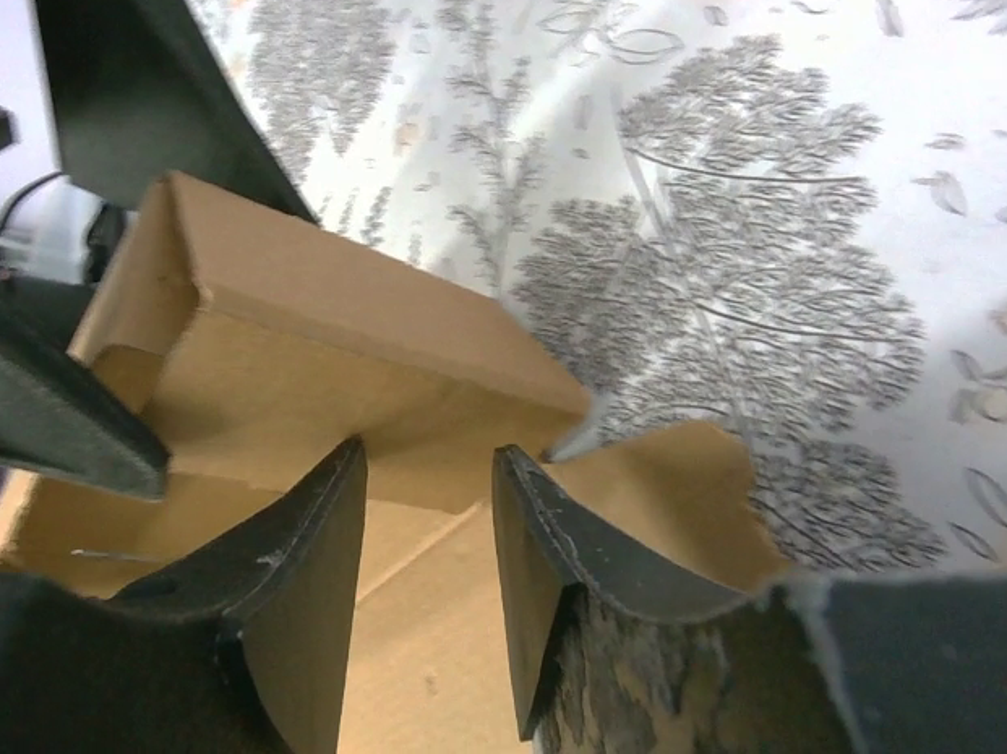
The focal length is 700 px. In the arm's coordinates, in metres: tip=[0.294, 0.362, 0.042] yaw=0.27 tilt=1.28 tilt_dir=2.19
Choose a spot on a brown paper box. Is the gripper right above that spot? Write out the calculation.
Brown paper box: pixel (279, 344)
Going straight down, the gripper lands at: (445, 461)
Error right in the picture ≈ 0.007 m (measured in the arm's xy plane; from this camera angle, the point appears left of the landing spot)
Error up in the picture ≈ 0.017 m
Picture right, in the arm's axes = (cos(yaw), sin(yaw)) = (cos(0.27), sin(0.27)) = (0.964, 0.267)
Picture up, in the arm's axes = (-sin(yaw), cos(yaw)) = (-0.267, 0.964)
Move = error right × picture right + error up × picture up = 0.007 × (0.964, 0.267) + 0.017 × (-0.267, 0.964) = (0.002, 0.018) m
New position = tip + move = (0.294, 0.362) + (0.002, 0.018) = (0.296, 0.380) m
Distance to move = √(0.002² + 0.018²) = 0.018 m
Lined up (within 0.02 m)? 0.018 < 0.02, so yes
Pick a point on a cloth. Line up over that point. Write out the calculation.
Cloth: pixel (761, 174)
Going straight down, the gripper lands at: (445, 461)
Error right in the picture ≈ 0.061 m
Error up in the picture ≈ 0.055 m
Picture right, in the arm's axes = (cos(yaw), sin(yaw)) = (cos(0.27), sin(0.27)) = (0.964, 0.267)
Picture up, in the arm's axes = (-sin(yaw), cos(yaw)) = (-0.267, 0.964)
Move = error right × picture right + error up × picture up = 0.061 × (0.964, 0.267) + 0.055 × (-0.267, 0.964) = (0.044, 0.069) m
New position = tip + move = (0.294, 0.362) + (0.044, 0.069) = (0.338, 0.431) m
Distance to move = √(0.044² + 0.069²) = 0.082 m
Lined up before moving (within 0.02 m)? 0.082 ≥ 0.02, so no
